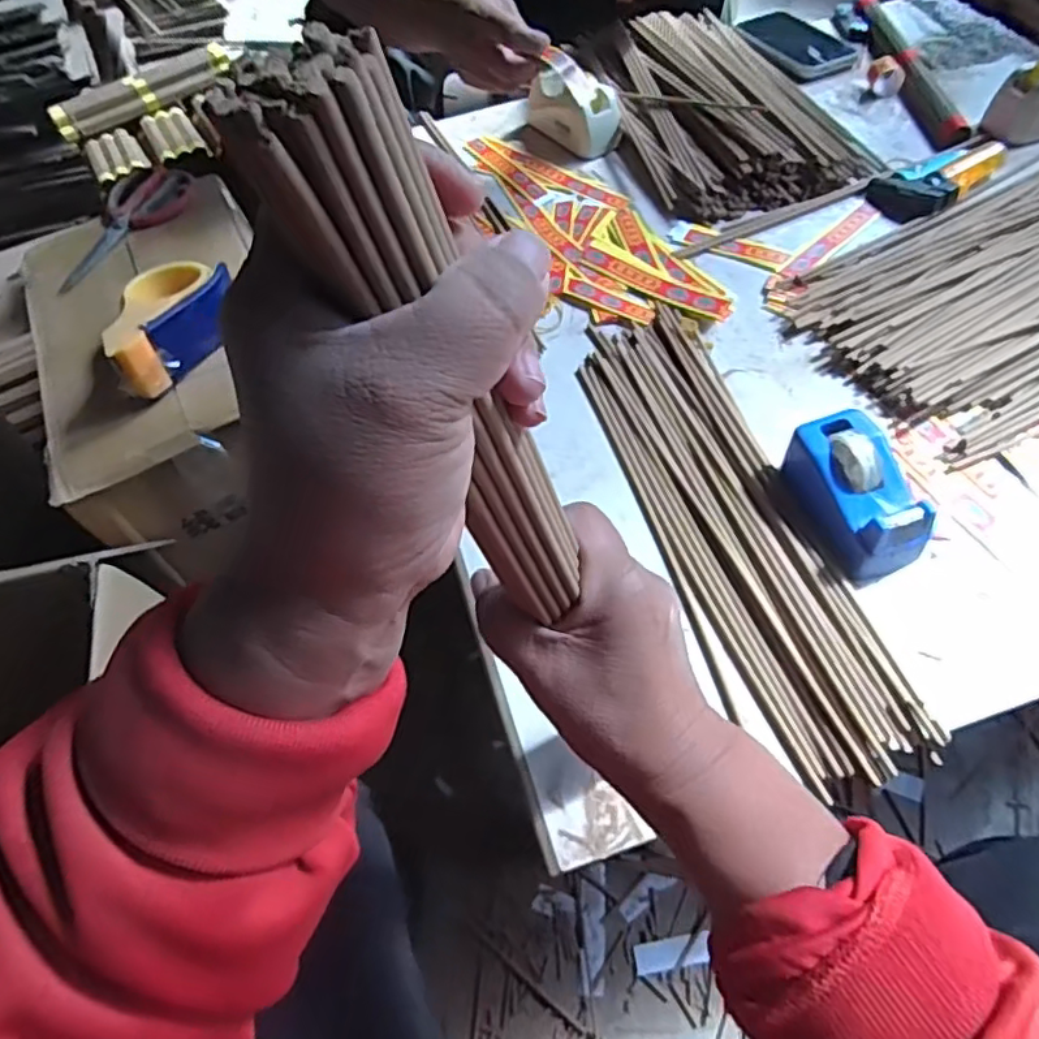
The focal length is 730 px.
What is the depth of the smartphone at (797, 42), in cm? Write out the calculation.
Edges: (740, 21), (841, 72)
Actual size across the line of sight ≈ 13.4 cm
Size in pixels = √((841 - 740)² + (72 - 21)²) = 113 px
Distance = focal length · actual size / size in pixels = 730 · 13.4 / 113 = 86.6 cm
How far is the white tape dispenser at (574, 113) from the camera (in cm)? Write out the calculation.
Edges: (526, 113), (621, 113)
Actual size across the line of sight ≈ 10.4 cm
Size in pixels = 621 - 526 = 95 px
Distance = focal length · actual size / size in pixels = 730 · 10.4 / 95 = 79.9 cm
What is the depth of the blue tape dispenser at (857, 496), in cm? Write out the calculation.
Edges: (811, 420), (907, 566)
Actual size across the line of sight ≈ 11.5 cm
Size in pixels = √((907 - 811)² + (566 - 420)²) = 175 px
Distance = focal length · actual size / size in pixels = 730 · 11.5 / 175 = 48.0 cm
